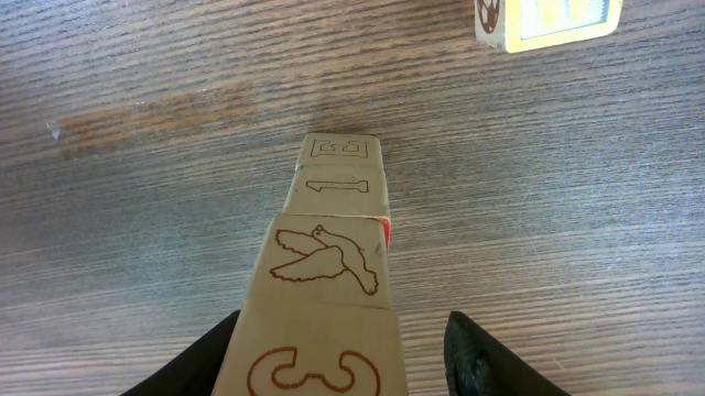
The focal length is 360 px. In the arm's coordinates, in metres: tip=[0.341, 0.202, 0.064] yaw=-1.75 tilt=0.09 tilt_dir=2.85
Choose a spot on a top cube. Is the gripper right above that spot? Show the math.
Top cube: pixel (321, 369)
Where the gripper would land: (351, 190)
Gap right in the picture: about -0.003 m
Gap up in the picture: about 0.025 m, ignoring height (the point only appears below the landing spot because of the viewpoint)
Picture right, in the arm's axes = (cos(yaw), sin(yaw)) = (cos(-1.75), sin(-1.75)) = (-0.178, -0.984)
Picture up, in the arm's axes = (-sin(yaw), cos(yaw)) = (0.984, -0.178)
Move = gap right * picture right + gap up * picture up = -0.003 * (-0.178, -0.984) + 0.025 * (0.984, -0.178) = (0.025, -0.001) m
New position = tip + move = (0.341, 0.202) + (0.025, -0.001) = (0.366, 0.201) m
Distance to move = sqrt(0.025^2 + (-0.001)^2) = 0.025 m
Lined up (within 0.02 m)? 0.025 >= 0.02, so no
